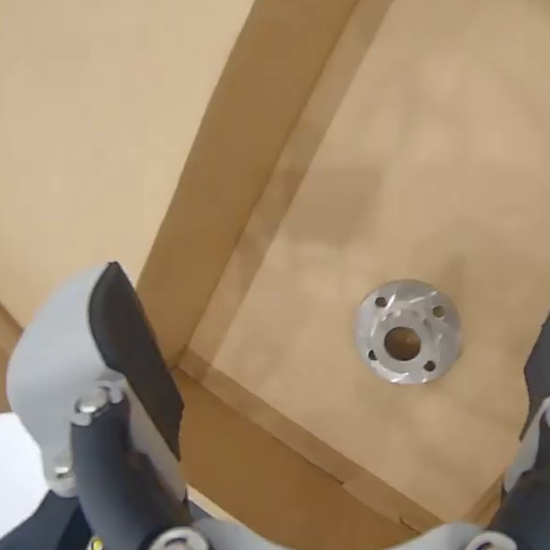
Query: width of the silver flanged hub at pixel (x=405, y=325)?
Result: 0.05 m
